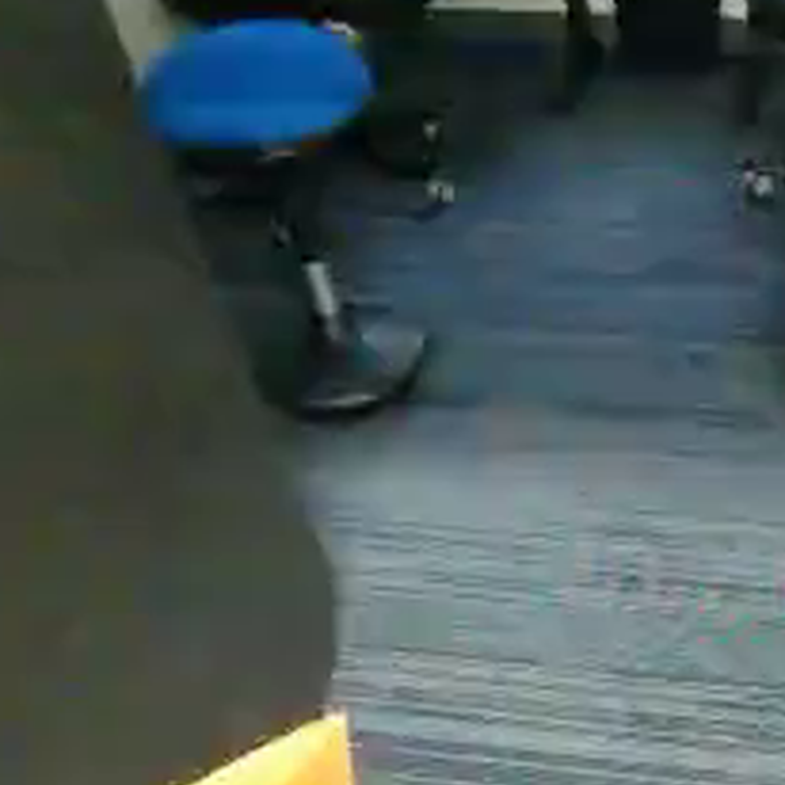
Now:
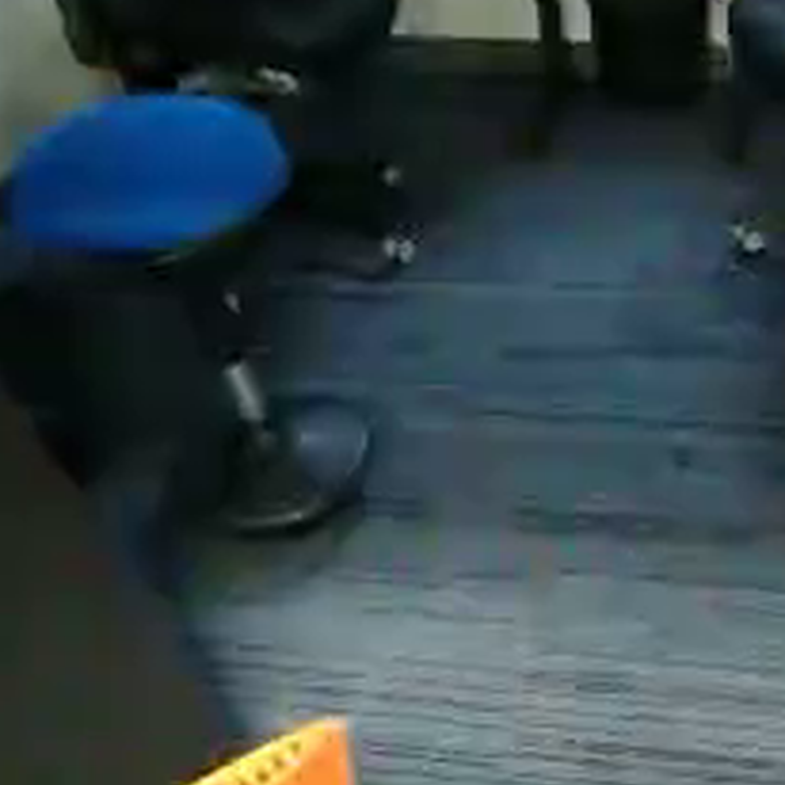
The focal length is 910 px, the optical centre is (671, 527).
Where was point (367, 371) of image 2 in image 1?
[417, 290]
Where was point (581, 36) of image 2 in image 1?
[603, 6]
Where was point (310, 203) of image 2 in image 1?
[366, 143]
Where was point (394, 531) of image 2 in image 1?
[448, 416]
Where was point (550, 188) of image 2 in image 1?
[577, 142]
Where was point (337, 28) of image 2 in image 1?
out of view
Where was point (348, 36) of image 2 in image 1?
out of view
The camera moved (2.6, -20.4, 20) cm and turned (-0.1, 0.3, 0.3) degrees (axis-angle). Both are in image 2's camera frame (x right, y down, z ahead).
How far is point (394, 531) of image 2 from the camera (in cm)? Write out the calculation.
Match in image 1: (448, 416)
Lens distortion: small
Corrected for the turn = (448, 416) rotated by (0.1, -0.3, -0.3) degrees = (442, 415)
Parallax in y = 415 − 531 = -116 px
Pixels from centre = 415 − 527 = -112 px
Depth = (focal length × move down − pixels from centre × move ahead) ÷ parallax = (910 × (-20.4) − (-112) × 20) ÷ (-116) = (-18564 − (-2240)) ÷ (-116) = -16324 ÷ (-116) = 140.7 cm
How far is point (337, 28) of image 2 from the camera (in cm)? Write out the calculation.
Match in image 1: out of view, so can't triangulate
Depth ≈ 161.3 cm
